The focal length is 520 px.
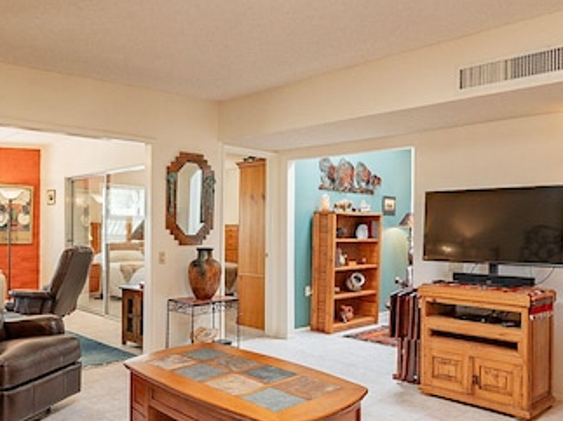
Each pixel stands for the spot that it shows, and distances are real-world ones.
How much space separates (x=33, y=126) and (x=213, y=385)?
8.97 ft

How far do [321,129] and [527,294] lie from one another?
2.06m

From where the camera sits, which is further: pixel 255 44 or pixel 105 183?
pixel 105 183

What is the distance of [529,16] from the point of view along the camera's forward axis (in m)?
3.35

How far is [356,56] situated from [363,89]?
0.95ft

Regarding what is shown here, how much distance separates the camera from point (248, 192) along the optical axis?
248 inches

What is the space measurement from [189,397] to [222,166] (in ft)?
11.1

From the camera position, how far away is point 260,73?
14.1 ft

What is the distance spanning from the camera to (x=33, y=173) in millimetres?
8131

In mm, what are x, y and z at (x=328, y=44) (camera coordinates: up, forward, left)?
(1128, 3641, -290)

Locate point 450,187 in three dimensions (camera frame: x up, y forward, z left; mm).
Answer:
(194, 4690, -1393)

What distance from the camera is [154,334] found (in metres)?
4.70

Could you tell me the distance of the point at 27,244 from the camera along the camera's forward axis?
801 centimetres

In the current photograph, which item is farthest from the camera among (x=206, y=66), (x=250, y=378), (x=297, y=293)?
(x=297, y=293)

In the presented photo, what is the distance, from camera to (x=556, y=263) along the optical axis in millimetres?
3826

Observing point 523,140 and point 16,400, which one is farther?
point 523,140

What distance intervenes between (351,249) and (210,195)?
2362 mm

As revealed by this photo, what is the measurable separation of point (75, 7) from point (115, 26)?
336mm

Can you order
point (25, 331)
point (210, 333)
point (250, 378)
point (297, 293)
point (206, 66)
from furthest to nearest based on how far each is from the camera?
point (297, 293)
point (210, 333)
point (206, 66)
point (25, 331)
point (250, 378)

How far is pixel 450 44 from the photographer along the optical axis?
3712mm

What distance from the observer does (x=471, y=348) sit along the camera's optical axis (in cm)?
388

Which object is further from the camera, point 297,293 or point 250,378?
point 297,293

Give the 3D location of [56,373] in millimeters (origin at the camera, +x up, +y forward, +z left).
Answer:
(-1078, 3186, 1490)
